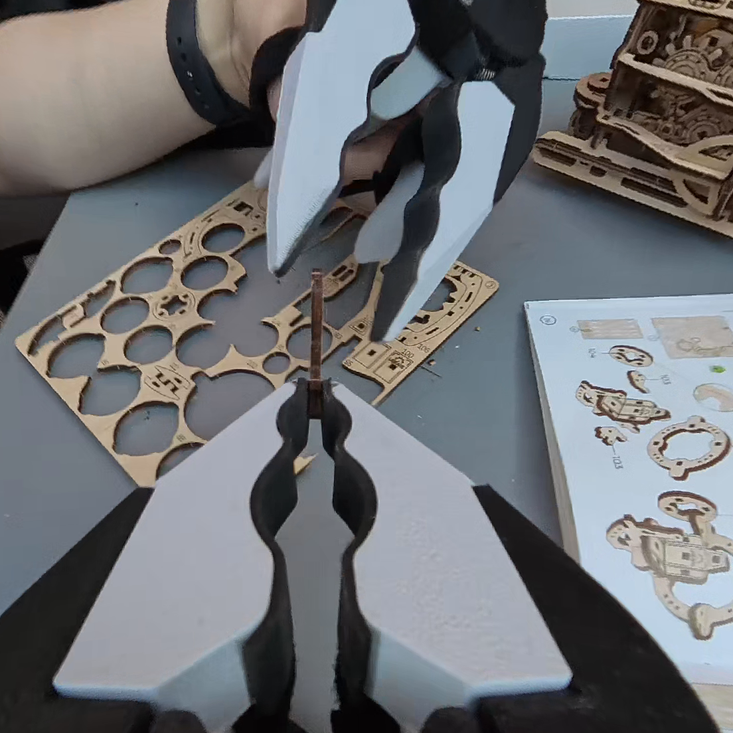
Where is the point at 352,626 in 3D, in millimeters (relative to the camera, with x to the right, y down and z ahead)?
(-2, 36, 69)

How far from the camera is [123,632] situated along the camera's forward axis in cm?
6.4

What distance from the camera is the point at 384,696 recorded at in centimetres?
6.8

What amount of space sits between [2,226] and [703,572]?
0.608 metres

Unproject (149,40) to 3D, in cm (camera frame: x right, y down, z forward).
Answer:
(-12.1, -17.5, 30.8)

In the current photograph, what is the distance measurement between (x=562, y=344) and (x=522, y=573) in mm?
172

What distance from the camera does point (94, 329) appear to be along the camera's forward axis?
26.2cm

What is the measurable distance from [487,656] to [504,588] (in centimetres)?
1.2

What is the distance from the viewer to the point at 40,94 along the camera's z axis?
0.323m

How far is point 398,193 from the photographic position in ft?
0.708

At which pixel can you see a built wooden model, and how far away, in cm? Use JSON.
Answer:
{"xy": [720, 90], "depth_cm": 25.2}

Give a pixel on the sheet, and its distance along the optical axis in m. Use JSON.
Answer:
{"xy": [141, 345], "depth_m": 0.260}

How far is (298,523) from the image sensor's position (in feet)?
0.646

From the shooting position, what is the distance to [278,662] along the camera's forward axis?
70 mm

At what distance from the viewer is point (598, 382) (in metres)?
0.219
